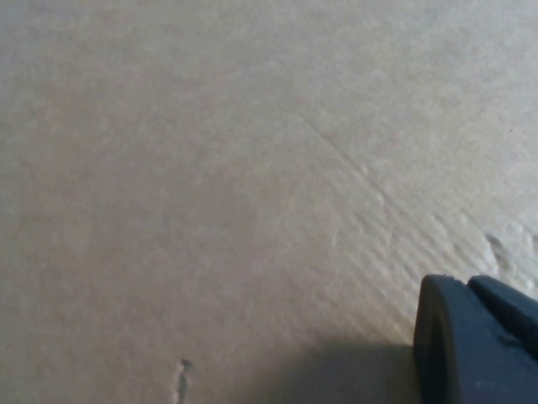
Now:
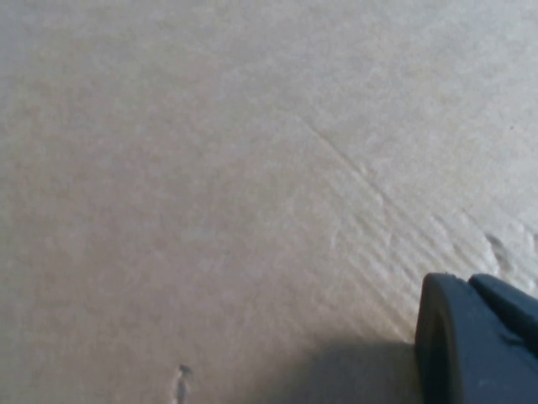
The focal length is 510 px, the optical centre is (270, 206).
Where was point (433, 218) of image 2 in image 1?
[433, 218]
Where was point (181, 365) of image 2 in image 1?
[182, 359]
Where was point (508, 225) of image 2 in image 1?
[508, 225]
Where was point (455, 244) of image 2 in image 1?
[454, 243]
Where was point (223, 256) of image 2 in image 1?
[225, 253]
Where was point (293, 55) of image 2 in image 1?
[296, 58]
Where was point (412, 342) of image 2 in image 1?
[411, 340]
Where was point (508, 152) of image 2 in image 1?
[507, 154]
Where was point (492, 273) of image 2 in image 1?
[491, 273]
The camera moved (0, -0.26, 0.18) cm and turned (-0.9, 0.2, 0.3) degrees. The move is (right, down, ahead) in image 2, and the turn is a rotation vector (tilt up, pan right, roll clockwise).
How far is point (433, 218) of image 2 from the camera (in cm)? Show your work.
Match in image 1: (433, 218)
Lens distortion: small
Corrected for the turn = (433, 218) rotated by (0.9, -0.2, -0.3) degrees = (431, 209)
Disparity in y = 209 - 218 = -9 px, too small to triangulate
Depth ~ 14.2 cm
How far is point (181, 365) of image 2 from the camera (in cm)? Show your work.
Match in image 1: (182, 359)
Lens distortion: small
Corrected for the turn = (182, 359) rotated by (0.9, -0.2, -0.3) degrees = (181, 351)
Disparity in y = 351 - 365 = -14 px
Pixels from centre = 351 - 206 = 145 px
Depth = (focal length * move down - pixels from centre * move ahead) / disparity = (510 * (-0.26) - 145 * 0.18) / (-14) = (-132.6 - 26.1) / (-14) = -158.7 / (-14) = 11.3 cm
